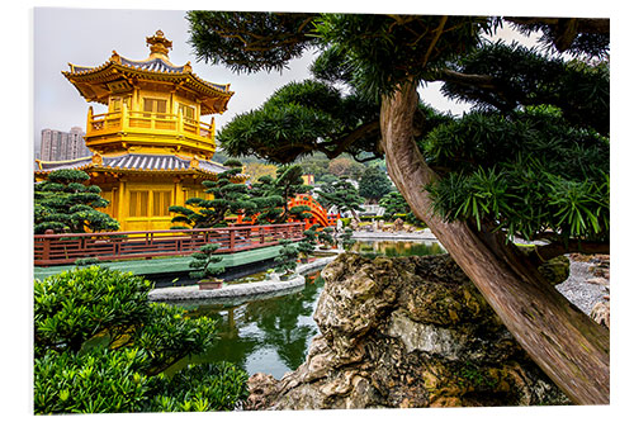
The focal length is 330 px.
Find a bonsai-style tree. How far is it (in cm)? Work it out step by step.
Position in the image: (462, 156)
Endpoints: (192, 12), (606, 251)
Span in pixels = sqrt((606 - 192)^2 + (251 - 12)^2) = 478 px
Real span ≈ 305.9 cm
Distance = focal length * real span / span in pixels = 330 * 305.9 / 478 = 211.2 cm
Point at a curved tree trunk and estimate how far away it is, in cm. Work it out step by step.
Position in the image: (502, 273)
Endpoints: (381, 110), (606, 402)
Span in pixels = sqrt((606 - 381)^2 + (402 - 110)^2) = 369 px
Real span ≈ 223.1 cm
Distance = focal length * real span / span in pixels = 330 * 223.1 / 369 = 199.5 cm
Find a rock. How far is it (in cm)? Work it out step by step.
Position in the image: (405, 345)
Endpoints: (255, 375), (526, 355)
Span in pixels = sqrt((526 - 255)^2 + (375 - 355)^2) = 272 px
Real span ≈ 204.9 cm
Distance = focal length * real span / span in pixels = 330 * 204.9 / 272 = 248.6 cm
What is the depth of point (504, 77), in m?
2.67
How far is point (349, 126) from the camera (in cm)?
297.1
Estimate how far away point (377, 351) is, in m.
2.50
